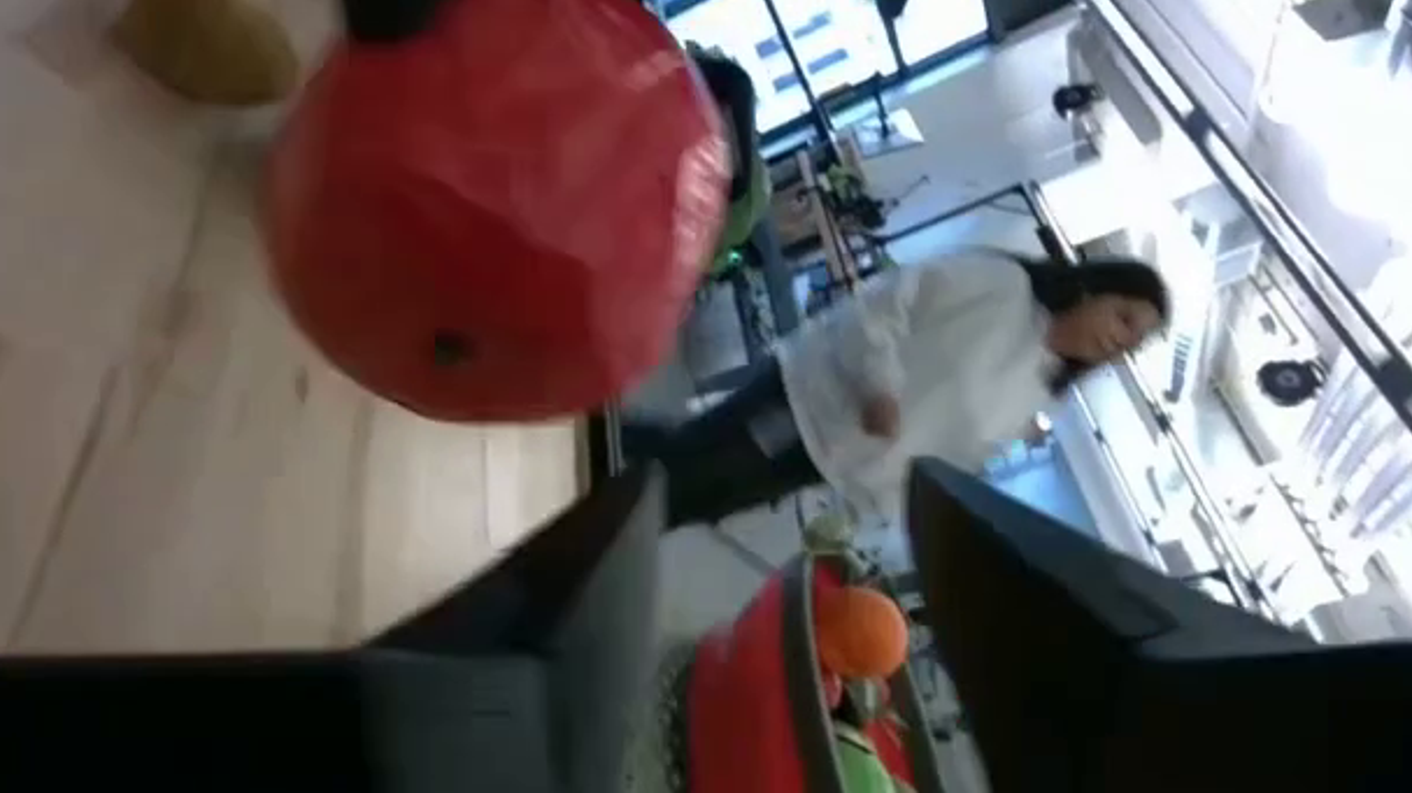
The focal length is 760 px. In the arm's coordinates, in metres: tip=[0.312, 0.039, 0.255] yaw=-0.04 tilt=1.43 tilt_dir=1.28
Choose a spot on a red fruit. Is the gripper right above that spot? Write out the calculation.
Red fruit: pixel (494, 189)
Where the gripper would land: left of the picture
Offset right in the picture ~ -0.053 m, ignoring height (the point only appears right of the landing spot because of the viewpoint)
Offset up in the picture ~ 0.025 m
Picture right, in the arm's axes = (cos(yaw), sin(yaw)) = (cos(-0.04), sin(-0.04)) = (0.999, -0.040)
Picture up, in the arm's axes = (-sin(yaw), cos(yaw)) = (0.040, 0.999)
Move = offset right * picture right + offset up * picture up = -0.053 * (0.999, -0.040) + 0.025 * (0.040, 0.999) = (-0.052, 0.027) m
Target = tip + move = (0.312, 0.039) + (-0.052, 0.027) = (0.260, 0.066) m
Distance to move = sqrt((-0.052)**2 + 0.027**2) = 0.059 m
Lined up (within 0.02 m)? 0.059 >= 0.02, so no
